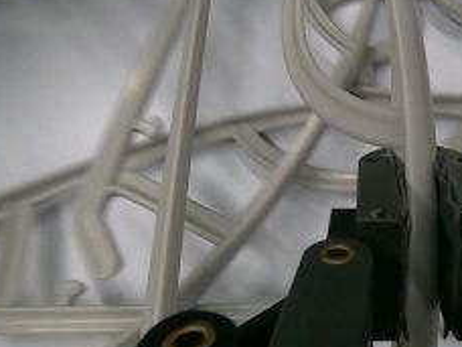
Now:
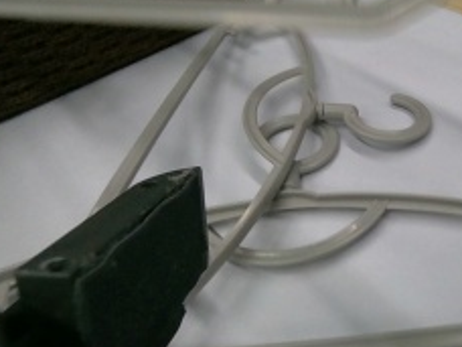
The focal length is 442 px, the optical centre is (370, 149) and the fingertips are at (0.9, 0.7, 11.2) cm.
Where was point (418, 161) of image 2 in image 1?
out of view
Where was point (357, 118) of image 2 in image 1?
out of view
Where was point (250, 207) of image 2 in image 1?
[315, 114]
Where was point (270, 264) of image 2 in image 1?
[348, 190]
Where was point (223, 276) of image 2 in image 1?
[289, 202]
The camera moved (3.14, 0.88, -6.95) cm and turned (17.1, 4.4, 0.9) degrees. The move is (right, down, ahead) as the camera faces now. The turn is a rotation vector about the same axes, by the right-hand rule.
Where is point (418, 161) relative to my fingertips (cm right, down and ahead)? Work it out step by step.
In image 1: out of view, so can't triangulate
Estimated depth ~ 30.2 cm
Right of the camera = (x - centre x) * depth / focal length = (418 - 370) * 30.2 / 442 = 3.3 cm
Down from the camera = (y - centre y) * depth / focal length = (161 - 149) * 30.2 / 442 = 0.8 cm
Offset = (right, down, depth) - fingertips = (3.3, 0.8, 30.2) - (0.9, 0.7, 11.2) = (2.4, 0.1, 19.0) cm
If I closed now, would that point be between the fingertips? no
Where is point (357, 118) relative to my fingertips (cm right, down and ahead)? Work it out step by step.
In image 1: out of view, so can't triangulate
Estimated depth ~ 32.4 cm
Right of the camera = (x - centre x) * depth / focal length = (357 - 370) * 32.4 / 442 = -1.0 cm
Down from the camera = (y - centre y) * depth / focal length = (118 - 149) * 32.4 / 442 = -2.3 cm
Offset = (right, down, depth) - fingertips = (-1.0, -2.3, 32.4) - (0.9, 0.7, 11.2) = (-1.9, -3.0, 21.2) cm
If I closed now, would that point be between the fingertips? no
